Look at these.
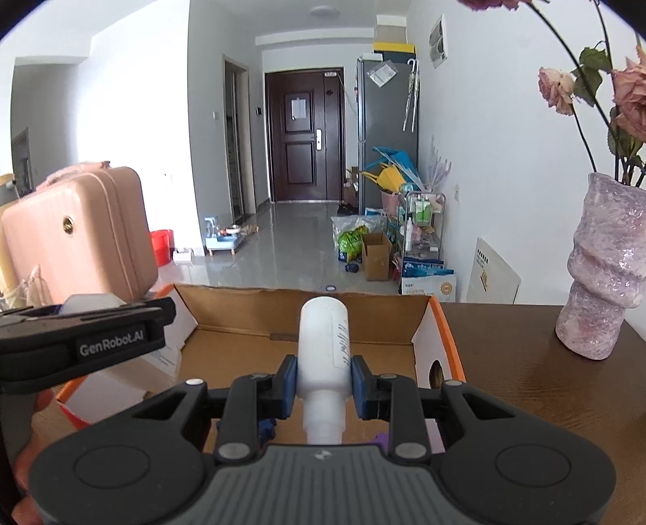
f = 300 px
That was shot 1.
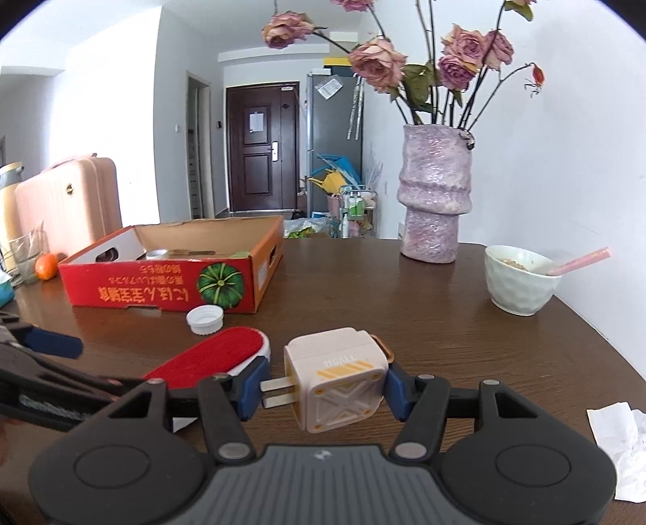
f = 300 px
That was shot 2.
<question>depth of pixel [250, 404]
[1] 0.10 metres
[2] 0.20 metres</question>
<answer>[1]</answer>
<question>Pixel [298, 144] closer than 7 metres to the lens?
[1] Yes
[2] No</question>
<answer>[1]</answer>
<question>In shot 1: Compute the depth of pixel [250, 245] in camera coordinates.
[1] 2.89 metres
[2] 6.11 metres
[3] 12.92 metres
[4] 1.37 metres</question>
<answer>[1]</answer>
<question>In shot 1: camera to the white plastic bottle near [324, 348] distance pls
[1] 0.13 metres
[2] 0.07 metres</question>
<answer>[1]</answer>
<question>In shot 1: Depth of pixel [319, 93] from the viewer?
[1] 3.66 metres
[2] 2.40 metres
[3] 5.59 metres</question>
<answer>[1]</answer>
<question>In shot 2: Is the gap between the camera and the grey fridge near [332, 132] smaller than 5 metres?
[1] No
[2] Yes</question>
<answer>[2]</answer>
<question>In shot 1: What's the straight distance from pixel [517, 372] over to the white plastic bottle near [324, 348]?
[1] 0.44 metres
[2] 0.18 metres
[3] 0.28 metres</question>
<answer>[3]</answer>
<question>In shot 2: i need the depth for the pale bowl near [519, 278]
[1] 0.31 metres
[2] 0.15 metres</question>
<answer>[1]</answer>
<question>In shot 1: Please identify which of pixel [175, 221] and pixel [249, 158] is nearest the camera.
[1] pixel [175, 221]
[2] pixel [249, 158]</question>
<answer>[1]</answer>
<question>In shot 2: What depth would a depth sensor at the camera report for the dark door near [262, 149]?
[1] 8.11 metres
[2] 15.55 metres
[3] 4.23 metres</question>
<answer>[3]</answer>
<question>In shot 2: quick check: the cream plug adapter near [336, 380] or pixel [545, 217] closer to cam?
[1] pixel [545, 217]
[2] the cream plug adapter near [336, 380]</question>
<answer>[2]</answer>
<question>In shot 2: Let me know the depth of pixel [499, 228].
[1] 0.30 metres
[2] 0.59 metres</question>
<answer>[2]</answer>
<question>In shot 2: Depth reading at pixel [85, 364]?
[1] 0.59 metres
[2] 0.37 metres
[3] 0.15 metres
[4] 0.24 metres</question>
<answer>[4]</answer>
